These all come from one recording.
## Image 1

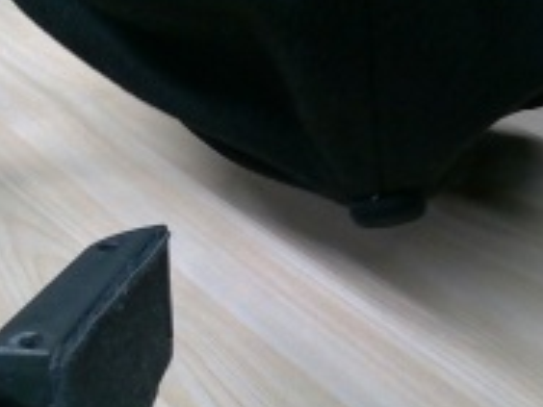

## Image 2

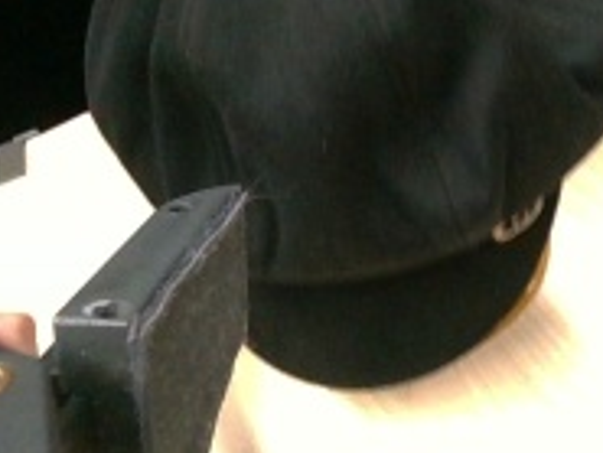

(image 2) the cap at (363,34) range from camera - 19 centimetres.
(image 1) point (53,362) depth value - 7 centimetres.
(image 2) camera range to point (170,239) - 9 centimetres.
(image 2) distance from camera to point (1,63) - 118 centimetres.
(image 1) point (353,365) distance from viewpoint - 21 centimetres.
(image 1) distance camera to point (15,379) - 7 centimetres.
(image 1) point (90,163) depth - 35 centimetres.
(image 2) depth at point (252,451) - 35 centimetres.
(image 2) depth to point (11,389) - 7 centimetres.
